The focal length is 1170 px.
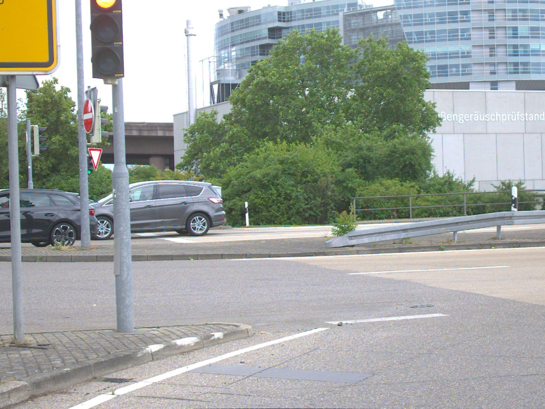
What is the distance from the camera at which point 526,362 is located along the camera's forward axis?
10.00 meters

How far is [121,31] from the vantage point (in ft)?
35.2

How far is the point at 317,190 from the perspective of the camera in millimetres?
51317

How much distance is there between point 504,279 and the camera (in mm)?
18357

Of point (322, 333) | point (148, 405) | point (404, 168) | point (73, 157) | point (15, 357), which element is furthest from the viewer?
point (73, 157)

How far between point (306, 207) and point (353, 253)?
2636 centimetres

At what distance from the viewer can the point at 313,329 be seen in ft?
41.0

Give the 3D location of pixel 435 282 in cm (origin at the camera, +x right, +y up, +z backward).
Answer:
(251, -120, -1799)

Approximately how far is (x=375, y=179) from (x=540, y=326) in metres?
41.4

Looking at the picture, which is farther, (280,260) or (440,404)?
(280,260)

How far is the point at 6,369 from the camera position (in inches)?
346

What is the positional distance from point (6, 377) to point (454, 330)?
5436mm

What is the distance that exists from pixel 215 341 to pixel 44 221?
58.3 feet

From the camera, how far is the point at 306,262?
22.4 meters

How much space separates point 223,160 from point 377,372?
69915 millimetres

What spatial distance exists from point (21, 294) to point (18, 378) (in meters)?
8.55

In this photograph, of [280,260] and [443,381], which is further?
[280,260]

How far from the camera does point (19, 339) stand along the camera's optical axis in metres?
11.1

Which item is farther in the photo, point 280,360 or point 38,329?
point 38,329

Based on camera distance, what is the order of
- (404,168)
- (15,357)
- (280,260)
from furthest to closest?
(404,168)
(280,260)
(15,357)

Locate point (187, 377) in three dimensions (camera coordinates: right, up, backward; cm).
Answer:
(-67, -135, -916)

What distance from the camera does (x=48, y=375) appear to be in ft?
27.8

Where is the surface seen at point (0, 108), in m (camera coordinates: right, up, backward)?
(-14.85, 5.19, -63.71)
